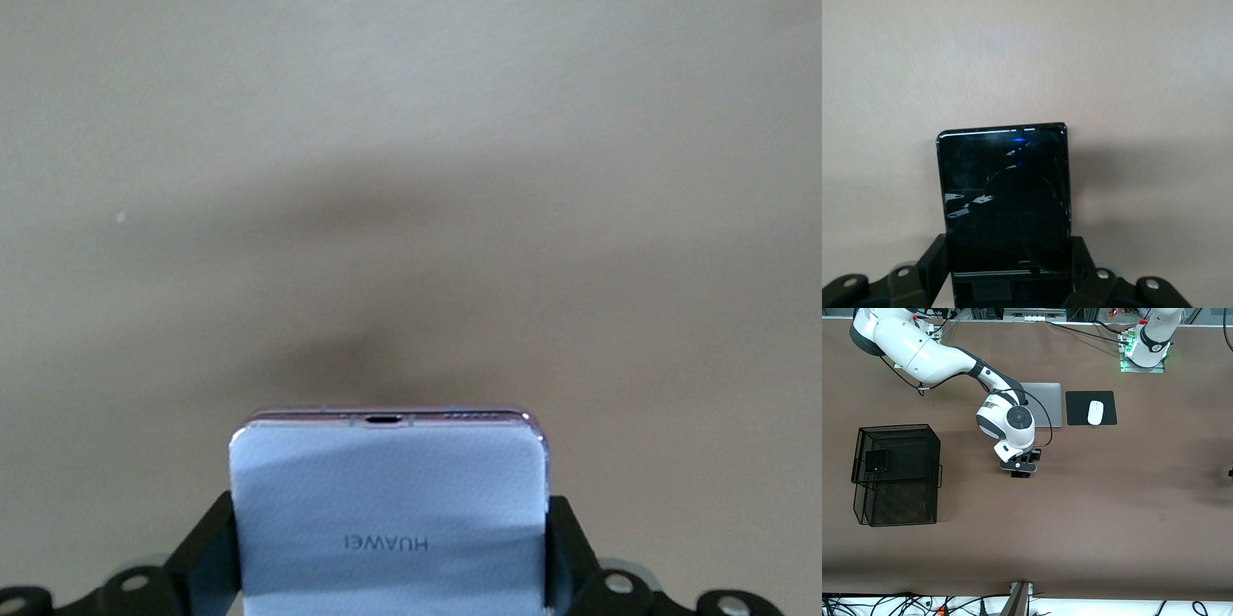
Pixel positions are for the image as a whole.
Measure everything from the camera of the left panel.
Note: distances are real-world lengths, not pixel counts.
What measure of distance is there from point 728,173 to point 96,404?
332mm

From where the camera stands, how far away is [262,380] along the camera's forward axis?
28.5 cm

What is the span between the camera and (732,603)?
9.7 centimetres

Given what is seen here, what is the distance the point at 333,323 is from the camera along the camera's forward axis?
278mm

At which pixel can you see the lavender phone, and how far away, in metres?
(388, 526), 0.130 metres

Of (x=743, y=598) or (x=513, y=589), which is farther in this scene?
(x=513, y=589)

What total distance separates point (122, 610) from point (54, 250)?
0.208 metres

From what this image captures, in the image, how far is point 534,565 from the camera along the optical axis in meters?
0.130

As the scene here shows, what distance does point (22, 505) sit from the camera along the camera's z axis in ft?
0.978

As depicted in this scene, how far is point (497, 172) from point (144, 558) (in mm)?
279

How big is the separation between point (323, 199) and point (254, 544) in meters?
0.164

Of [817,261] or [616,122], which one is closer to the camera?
[616,122]

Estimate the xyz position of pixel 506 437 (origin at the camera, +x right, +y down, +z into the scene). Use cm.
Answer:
(2.2, 2.9, 12.5)

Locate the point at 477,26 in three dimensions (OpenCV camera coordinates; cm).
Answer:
(2.9, -12.2, 24.0)

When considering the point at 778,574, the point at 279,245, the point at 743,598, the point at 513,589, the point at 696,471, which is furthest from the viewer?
the point at 778,574

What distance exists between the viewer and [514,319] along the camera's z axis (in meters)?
0.282

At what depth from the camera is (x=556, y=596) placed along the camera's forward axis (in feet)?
0.419

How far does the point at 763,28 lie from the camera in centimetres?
24.6
